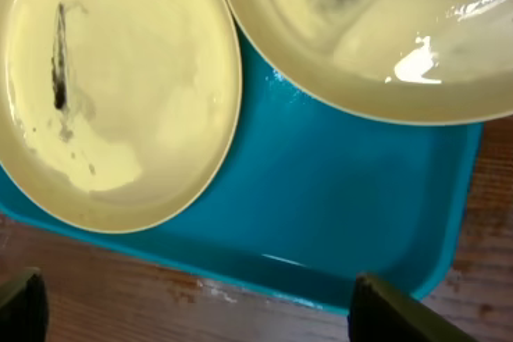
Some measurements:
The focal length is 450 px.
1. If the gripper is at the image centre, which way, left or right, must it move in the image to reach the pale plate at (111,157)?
left
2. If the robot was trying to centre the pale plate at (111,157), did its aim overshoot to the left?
no
